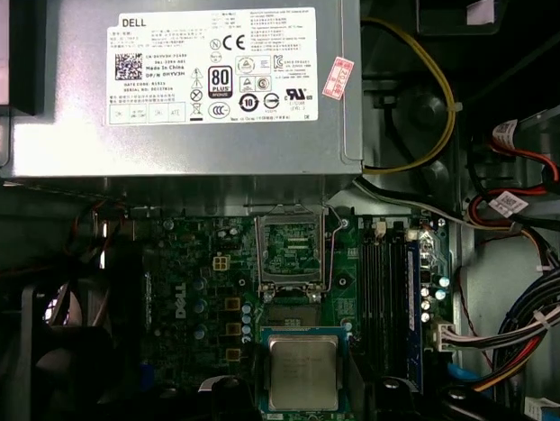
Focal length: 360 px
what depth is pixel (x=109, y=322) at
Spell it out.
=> twenty-one centimetres
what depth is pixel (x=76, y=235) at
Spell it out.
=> nineteen centimetres
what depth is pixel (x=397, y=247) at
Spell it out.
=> twenty-six centimetres
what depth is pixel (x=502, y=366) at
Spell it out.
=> twenty-one centimetres
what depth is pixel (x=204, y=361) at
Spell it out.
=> twenty-six centimetres
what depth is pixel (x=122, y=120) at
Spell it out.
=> thirteen centimetres
